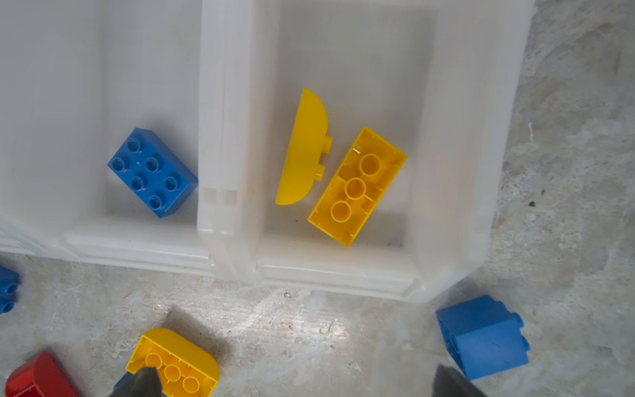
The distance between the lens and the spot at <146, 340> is 7.9 inches.
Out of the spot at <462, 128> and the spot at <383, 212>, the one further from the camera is the spot at <383, 212>.
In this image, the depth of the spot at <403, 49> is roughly 7.7 inches.
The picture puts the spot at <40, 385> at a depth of 8.1 inches.
